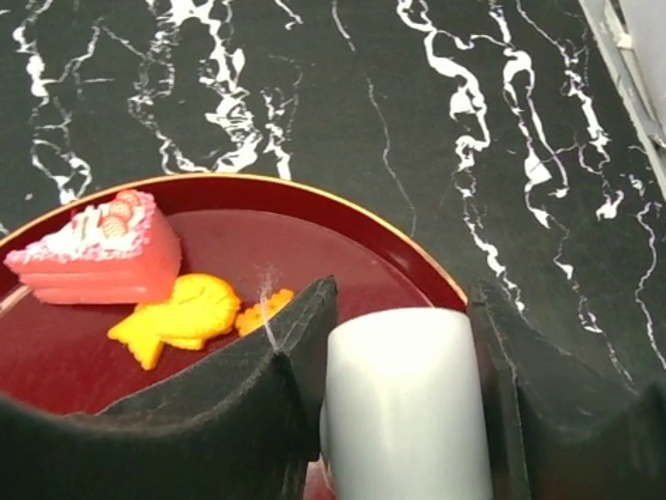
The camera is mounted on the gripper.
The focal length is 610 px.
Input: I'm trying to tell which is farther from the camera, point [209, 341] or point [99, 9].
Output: In terms of distance to the camera, between point [209, 341] and point [99, 9] the larger belongs to point [99, 9].
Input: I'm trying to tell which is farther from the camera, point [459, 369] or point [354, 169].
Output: In terms of distance to the camera, between point [459, 369] and point [354, 169] the larger belongs to point [354, 169].
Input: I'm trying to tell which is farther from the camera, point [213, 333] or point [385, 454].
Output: In terms of distance to the camera, between point [213, 333] and point [385, 454] the larger belongs to point [213, 333].
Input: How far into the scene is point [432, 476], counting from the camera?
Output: Point [432, 476] appears at a camera distance of 0.100 m.
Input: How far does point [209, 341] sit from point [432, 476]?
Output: As the crow flies, point [432, 476] to point [209, 341] is 0.232 m.
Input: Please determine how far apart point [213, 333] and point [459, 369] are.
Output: Measured in 3D, the distance from point [213, 333] to point [459, 369] is 0.219 m.
